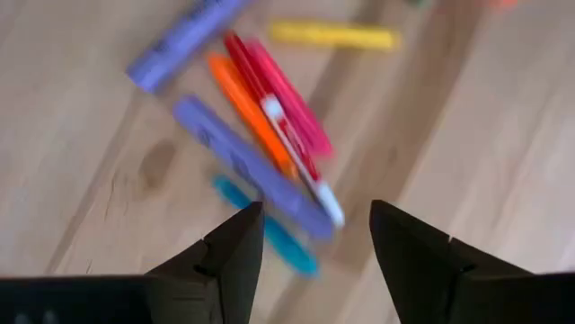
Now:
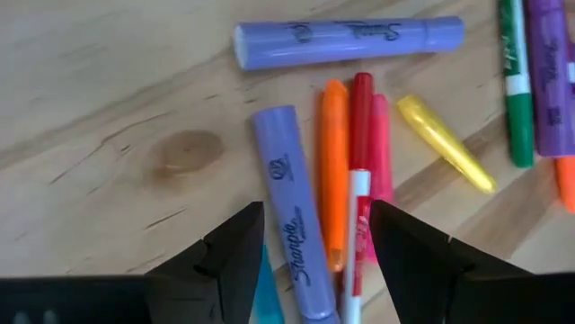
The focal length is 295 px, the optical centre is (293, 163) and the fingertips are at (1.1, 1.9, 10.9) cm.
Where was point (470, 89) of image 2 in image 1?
out of view
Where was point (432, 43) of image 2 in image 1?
out of view
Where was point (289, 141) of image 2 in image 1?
[200, 115]
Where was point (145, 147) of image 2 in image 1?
[134, 173]
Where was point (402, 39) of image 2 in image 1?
out of view
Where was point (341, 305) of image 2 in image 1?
[316, 196]
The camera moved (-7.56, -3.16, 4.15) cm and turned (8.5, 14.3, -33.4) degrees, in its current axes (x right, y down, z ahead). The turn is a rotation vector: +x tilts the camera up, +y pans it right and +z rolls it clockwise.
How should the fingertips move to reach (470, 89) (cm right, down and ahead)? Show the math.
Match in image 1: out of view, so can't triangulate
Estimated depth ≈ 17.5 cm
Right of the camera = (x - centre x) · depth / focal length = (470 - 293) · 17.5 / 295 = 10.5 cm
Down from the camera = (y - centre y) · depth / focal length = (89 - 163) · 17.5 / 295 = -4.4 cm
Offset = (right, down, depth) - fingertips = (10.5, -4.4, 17.5) - (1.1, 1.9, 10.9) = (9.4, -6.3, 6.6) cm
Would closing now pinch that exact spot? no
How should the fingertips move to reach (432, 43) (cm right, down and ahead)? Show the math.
Match in image 1: out of view, so can't triangulate
Estimated depth ≈ 14.8 cm
Right of the camera = (x - centre x) · depth / focal length = (432 - 293) · 14.8 / 295 = 7.0 cm
Down from the camera = (y - centre y) · depth / focal length = (43 - 163) · 14.8 / 295 = -6.0 cm
Offset = (right, down, depth) - fingertips = (7.0, -6.0, 14.8) - (1.1, 1.9, 10.9) = (5.9, -7.9, 3.9) cm
Would closing now pinch that exact spot? no
